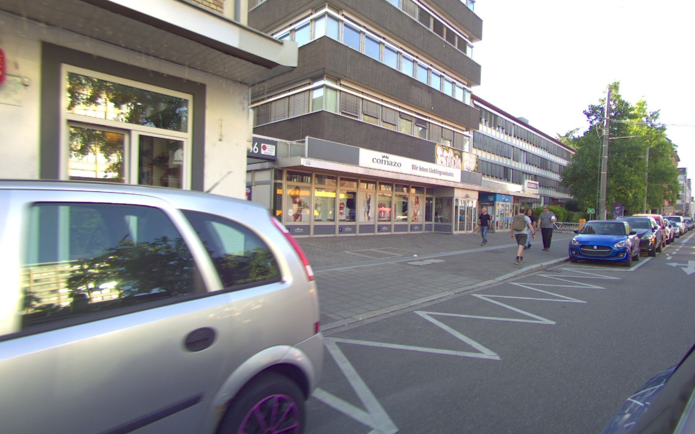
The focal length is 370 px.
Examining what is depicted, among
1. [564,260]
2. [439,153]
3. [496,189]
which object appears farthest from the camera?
[496,189]

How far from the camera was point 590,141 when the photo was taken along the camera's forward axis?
38.5 meters

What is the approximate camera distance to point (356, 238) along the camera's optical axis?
16.2 meters

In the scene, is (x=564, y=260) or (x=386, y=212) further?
(x=386, y=212)

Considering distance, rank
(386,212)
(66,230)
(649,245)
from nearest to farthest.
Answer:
(66,230) → (649,245) → (386,212)

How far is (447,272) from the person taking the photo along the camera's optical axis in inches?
368

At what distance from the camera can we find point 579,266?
459 inches

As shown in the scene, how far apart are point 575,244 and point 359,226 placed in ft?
29.5

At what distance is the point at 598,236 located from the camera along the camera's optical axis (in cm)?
1263

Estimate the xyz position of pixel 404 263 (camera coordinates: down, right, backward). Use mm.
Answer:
(1239, 1580, -10369)

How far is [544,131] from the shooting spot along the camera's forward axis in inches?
2607

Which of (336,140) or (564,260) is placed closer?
(564,260)

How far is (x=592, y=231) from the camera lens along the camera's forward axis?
13.1 meters

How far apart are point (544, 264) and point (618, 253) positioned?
277cm

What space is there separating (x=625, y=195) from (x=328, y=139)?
128 feet

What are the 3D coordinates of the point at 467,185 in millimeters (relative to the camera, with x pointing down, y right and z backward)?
(-1866, 7338, -23019)

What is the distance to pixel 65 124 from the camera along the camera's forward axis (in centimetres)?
494

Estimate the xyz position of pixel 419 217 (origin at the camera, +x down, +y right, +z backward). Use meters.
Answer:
(0.01, 4.28, -22.22)

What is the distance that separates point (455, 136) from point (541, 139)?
163ft

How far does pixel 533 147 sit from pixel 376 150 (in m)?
55.5

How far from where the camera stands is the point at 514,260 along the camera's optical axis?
1190 cm

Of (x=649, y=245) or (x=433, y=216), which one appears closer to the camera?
(x=649, y=245)

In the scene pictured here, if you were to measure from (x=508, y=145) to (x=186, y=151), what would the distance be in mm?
56149
